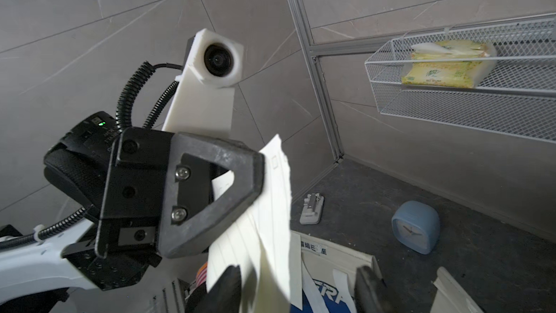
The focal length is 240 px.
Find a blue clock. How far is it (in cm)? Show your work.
Position in the image: (416, 217)
Opposite edges: (405, 245), (428, 205)
Apparent size = √((428 − 405)² + (245 − 205)²) = 46 px
Physical size ≈ 10.6 cm
Distance = focal length × physical size / apparent size = 240 × 10.6 / 46 = 55.3 cm
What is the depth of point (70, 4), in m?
0.506
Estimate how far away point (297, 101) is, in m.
0.871
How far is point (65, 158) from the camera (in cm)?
17.3
